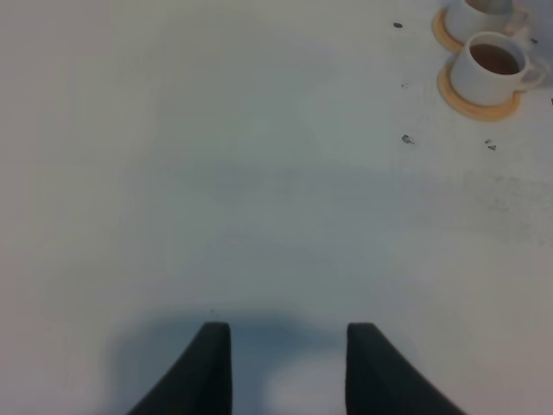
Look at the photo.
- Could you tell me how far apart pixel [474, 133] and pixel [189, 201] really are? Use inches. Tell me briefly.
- Somewhere around 9.7 inches.
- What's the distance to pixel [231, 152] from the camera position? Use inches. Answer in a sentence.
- The camera is 16.0 inches from pixel [231, 152].
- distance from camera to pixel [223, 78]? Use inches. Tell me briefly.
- About 17.7 inches.
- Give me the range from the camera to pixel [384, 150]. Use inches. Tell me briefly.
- Around 16.7 inches.
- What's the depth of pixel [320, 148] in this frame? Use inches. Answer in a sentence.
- Pixel [320, 148] sits about 16.5 inches away.
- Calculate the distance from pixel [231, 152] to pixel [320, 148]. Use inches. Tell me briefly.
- About 2.8 inches.
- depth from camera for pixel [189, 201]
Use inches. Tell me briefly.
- About 14.9 inches from the camera.
